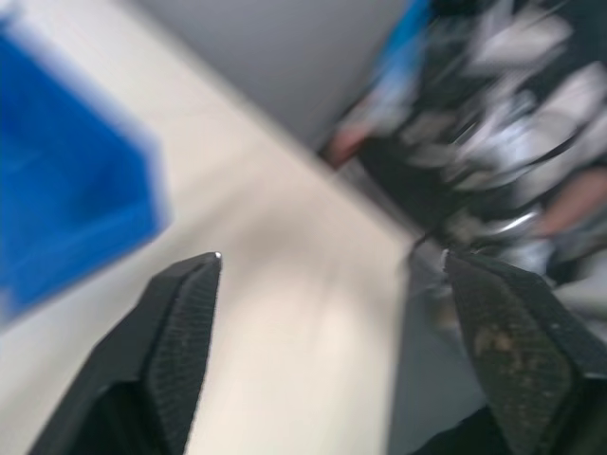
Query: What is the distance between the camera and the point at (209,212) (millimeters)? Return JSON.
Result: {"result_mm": 405}
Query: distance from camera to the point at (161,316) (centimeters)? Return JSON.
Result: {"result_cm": 6.7}
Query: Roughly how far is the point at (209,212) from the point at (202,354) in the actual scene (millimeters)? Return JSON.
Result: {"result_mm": 334}
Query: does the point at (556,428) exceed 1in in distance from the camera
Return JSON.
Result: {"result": true}
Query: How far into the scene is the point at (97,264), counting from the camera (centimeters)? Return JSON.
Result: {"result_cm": 25.7}
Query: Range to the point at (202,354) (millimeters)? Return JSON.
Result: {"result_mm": 84}
